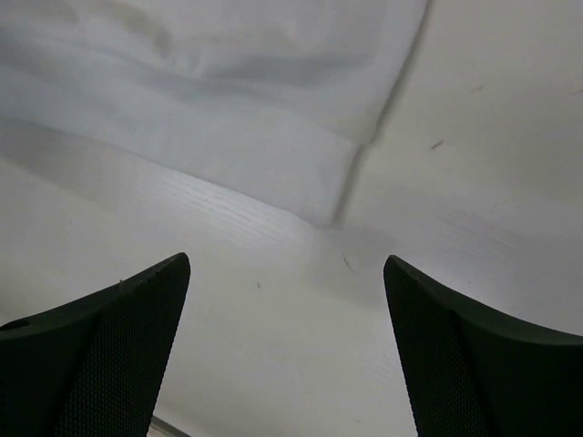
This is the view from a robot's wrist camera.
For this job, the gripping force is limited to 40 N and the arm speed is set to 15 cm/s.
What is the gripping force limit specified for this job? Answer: 40 N
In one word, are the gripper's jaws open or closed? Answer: Open
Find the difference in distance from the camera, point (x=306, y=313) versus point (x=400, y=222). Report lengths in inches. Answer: It's 1.6 in farther away.
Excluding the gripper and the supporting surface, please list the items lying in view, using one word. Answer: Cloth
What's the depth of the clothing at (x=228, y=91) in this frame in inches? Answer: It's 9.1 in away.
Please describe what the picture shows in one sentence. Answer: A greyish piece of fabric lies on a pale surface, with two black gripper fingers visible at the lower corners of the view.
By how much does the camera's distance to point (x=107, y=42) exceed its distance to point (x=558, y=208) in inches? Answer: Point (x=107, y=42) sits 1.5 in further back.
